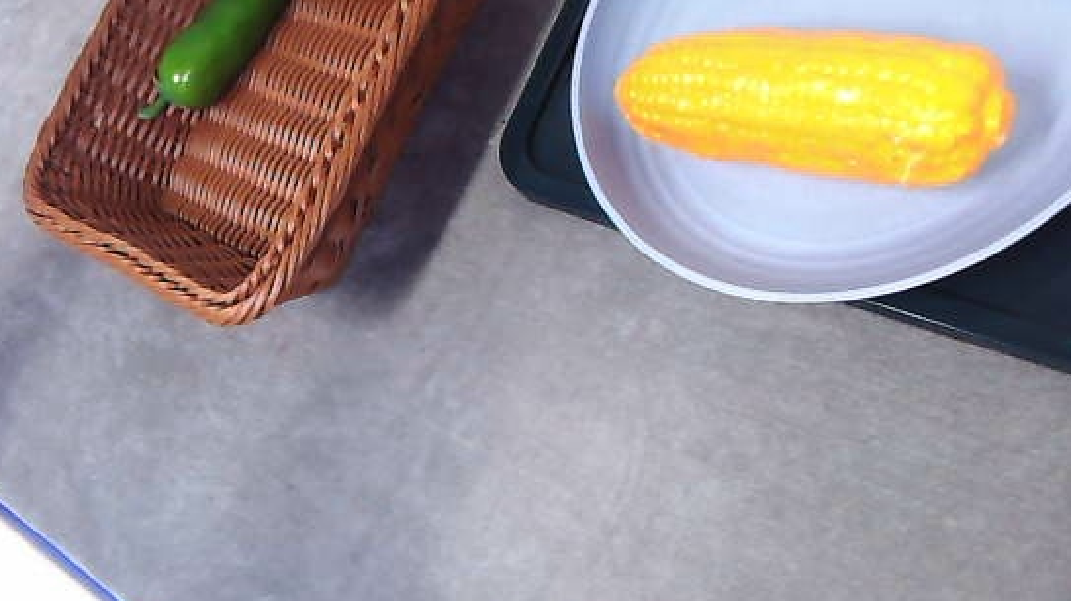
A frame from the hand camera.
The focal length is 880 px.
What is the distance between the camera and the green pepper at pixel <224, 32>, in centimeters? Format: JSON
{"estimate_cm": 44.3}
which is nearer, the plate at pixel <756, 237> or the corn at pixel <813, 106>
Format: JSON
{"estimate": "corn"}
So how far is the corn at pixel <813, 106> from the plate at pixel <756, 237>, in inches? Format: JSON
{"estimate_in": 2.1}
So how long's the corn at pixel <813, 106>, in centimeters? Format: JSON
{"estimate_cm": 13.5}
